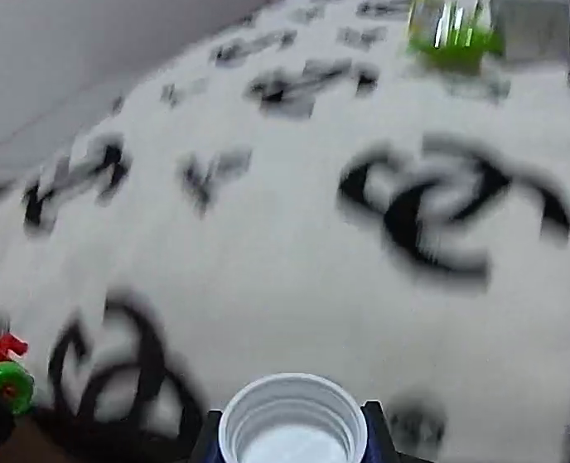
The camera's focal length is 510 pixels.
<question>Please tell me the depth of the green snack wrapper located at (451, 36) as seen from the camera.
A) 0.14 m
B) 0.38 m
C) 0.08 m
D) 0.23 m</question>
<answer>B</answer>
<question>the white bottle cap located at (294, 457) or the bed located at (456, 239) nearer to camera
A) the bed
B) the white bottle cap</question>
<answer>B</answer>
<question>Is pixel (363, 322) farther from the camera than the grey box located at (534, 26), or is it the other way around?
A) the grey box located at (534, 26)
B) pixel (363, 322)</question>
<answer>A</answer>
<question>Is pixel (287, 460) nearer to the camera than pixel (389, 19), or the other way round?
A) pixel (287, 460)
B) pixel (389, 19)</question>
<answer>A</answer>
